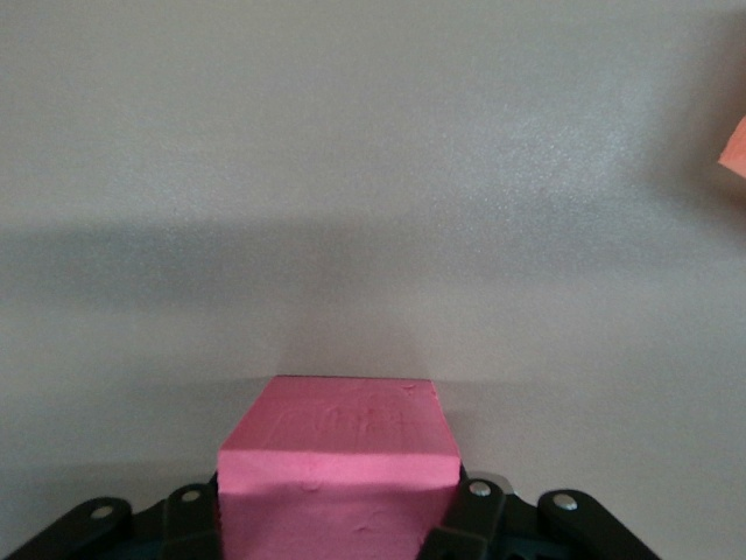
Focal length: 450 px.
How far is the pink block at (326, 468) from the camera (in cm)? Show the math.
Physical size ≈ 5.9 cm
Opposite edges: (218, 468), (458, 468)
Size in the image = 458 - 218 = 240 px
Distance = focal length · physical size / size in the image = 450 · 5.9 / 240 = 11.1 cm
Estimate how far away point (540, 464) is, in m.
0.17
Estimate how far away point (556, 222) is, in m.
0.16
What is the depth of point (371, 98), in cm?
15.4
